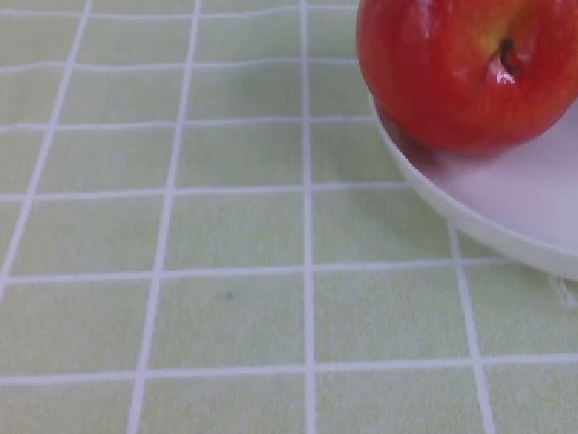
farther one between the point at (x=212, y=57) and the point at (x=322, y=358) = point at (x=212, y=57)
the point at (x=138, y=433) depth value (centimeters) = 25.4
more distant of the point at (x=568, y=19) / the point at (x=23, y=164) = point at (x=23, y=164)
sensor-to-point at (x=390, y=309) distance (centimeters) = 28.1
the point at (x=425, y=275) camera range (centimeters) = 29.1
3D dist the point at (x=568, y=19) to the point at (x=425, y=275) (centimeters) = 9.0
